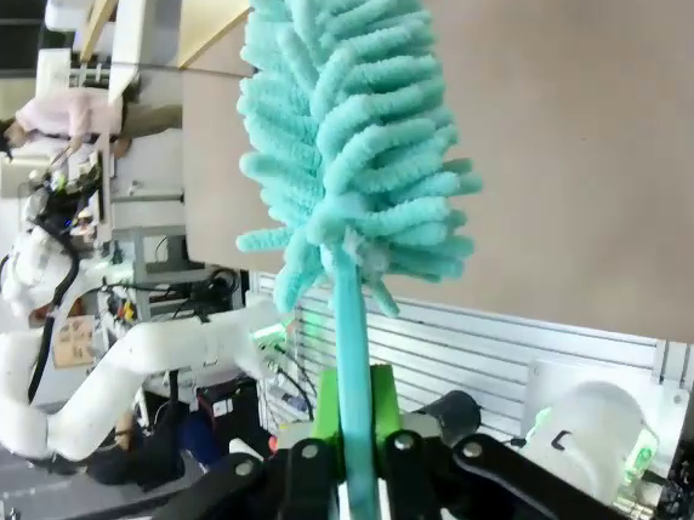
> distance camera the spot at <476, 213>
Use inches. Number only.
21.2
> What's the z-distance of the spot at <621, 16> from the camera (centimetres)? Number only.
33.4
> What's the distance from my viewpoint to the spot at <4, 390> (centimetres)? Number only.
69.9
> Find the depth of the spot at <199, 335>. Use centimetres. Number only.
89.5
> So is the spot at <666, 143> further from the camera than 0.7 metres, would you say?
no
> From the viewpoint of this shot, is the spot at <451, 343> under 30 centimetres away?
no
